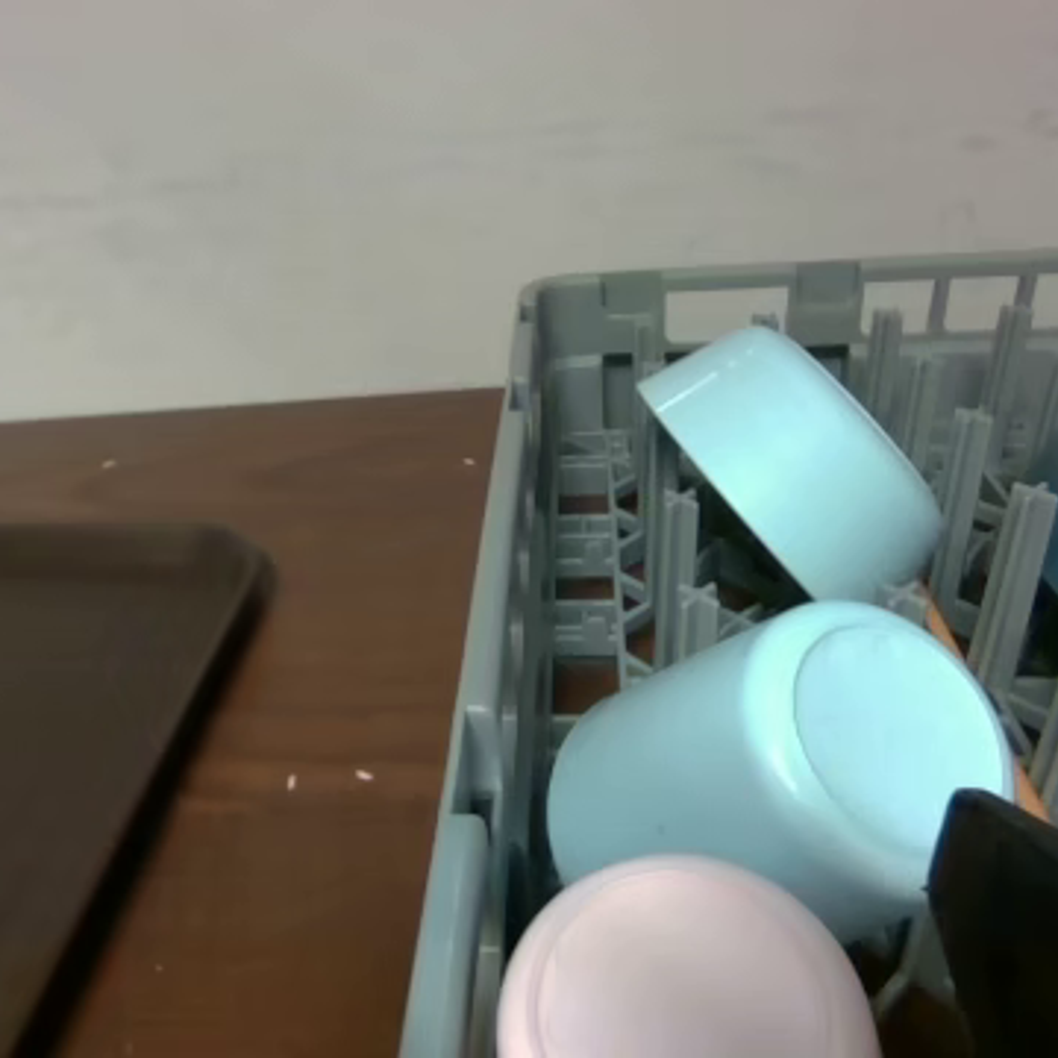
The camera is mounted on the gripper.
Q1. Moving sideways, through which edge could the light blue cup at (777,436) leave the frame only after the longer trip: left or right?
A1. left

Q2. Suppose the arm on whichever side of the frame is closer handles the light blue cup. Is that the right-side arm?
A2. yes

